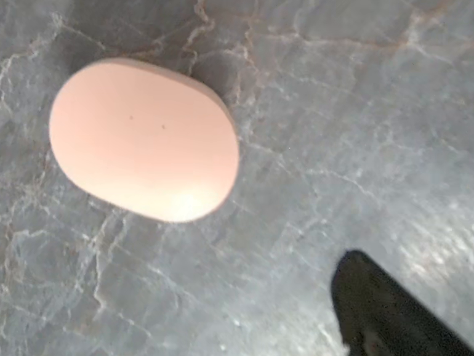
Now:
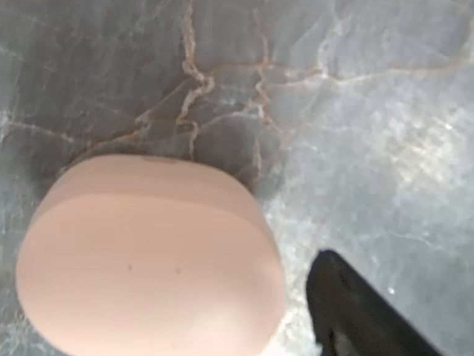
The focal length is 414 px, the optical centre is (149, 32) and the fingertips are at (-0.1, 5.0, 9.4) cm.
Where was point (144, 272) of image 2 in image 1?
[140, 127]
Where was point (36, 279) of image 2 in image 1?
[63, 118]
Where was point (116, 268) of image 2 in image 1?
[121, 120]
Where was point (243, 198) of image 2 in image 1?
[225, 109]
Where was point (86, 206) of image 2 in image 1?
[111, 70]
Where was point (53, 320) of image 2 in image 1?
[70, 151]
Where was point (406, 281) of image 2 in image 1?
[340, 217]
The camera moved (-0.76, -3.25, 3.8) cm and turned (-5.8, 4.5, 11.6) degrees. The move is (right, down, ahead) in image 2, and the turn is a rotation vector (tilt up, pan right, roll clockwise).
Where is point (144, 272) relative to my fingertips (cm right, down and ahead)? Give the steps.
Match in image 1: (140, 127)
Lens distortion: small
Corrected for the turn = (140, 127) rotated by (5.8, -4.5, -11.6) degrees = (123, 87)
Parallax in y = 87 - 272 = -185 px
Pixels from centre = 87 - 32 = 55 px
Depth = (focal length * move down - pixels from centre * move ahead) / parallax = (414 * (-3.25) - 55 * 3.8) / (-185) = (-1345.5 - 209) / (-185) = -1554.5 / (-185) = 8.4 cm
Right of the camera ~ -0.1 cm
Down from the camera ~ 4.6 cm
Offset = (right, down, depth) - fingertips = (-0.1, 4.6, 8.4) - (-0.1, 5.0, 9.4) = (0.0, -0.4, -1.0) cm
Between the fingers? yes
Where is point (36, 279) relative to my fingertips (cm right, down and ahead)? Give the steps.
Match in image 1: (63, 118)
Lens distortion: small
Corrected for the turn = (63, 118) rotated by (5.8, -4.5, -11.6) degrees = (46, 95)
Parallax in y = 95 - 279 = -184 px
Pixels from centre = 95 - 32 = 63 px
Depth = (focal length * move down - pixels from centre * move ahead) / parallax = (414 * (-3.25) - 63 * 3.8) / (-184) = (-1345.5 - 239.4) / (-184) = -1584.9 / (-184) = 8.6 cm
Right of the camera ~ -2.3 cm
Down from the camera ~ 4.8 cm
Offset = (right, down, depth) - fingertips = (-2.3, 4.8, 8.6) - (-0.1, 5.0, 9.4) = (-2.2, -0.2, -0.8) cm
Between the fingers? maybe
